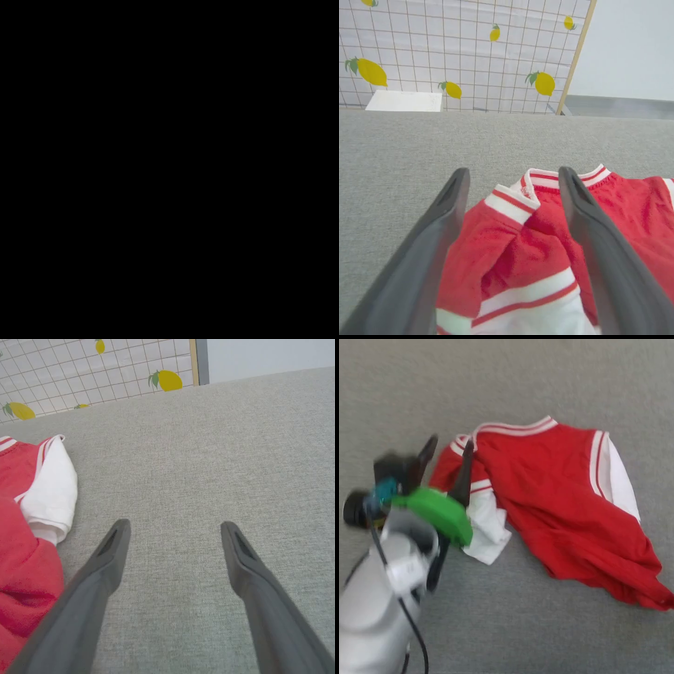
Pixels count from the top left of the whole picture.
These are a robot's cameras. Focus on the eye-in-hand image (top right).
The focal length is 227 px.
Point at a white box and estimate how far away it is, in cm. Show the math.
Location: (403, 100)
Opposite edges: (370, 100), (442, 102)
Size in pixels = √((442 - 370)² + (102 - 100)²) = 72 px
Real size ≈ 22.8 cm
Depth = focal length × real size / size in pixels = 227 × 22.8 / 72 = 71.9 cm
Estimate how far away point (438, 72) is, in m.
0.75
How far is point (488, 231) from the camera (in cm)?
13.6
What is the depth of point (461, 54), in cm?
72.3
